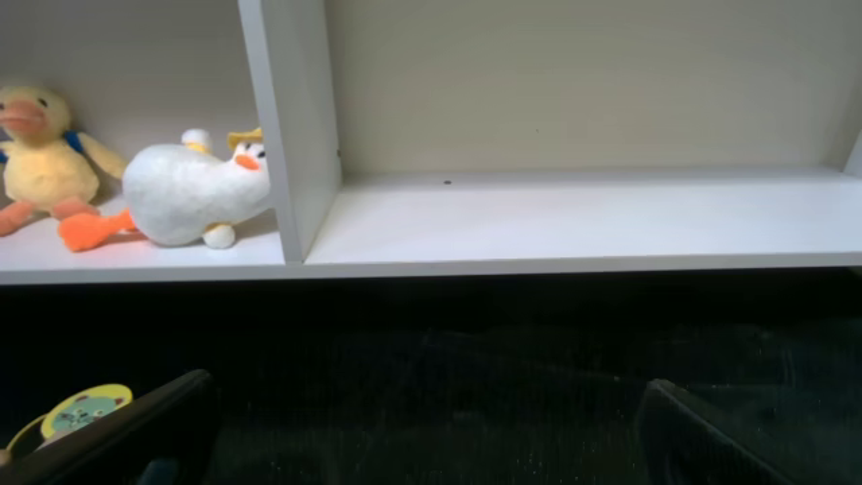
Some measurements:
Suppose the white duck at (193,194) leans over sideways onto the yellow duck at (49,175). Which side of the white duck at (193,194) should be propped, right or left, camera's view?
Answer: left
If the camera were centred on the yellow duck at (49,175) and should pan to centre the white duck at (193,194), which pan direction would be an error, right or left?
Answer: left
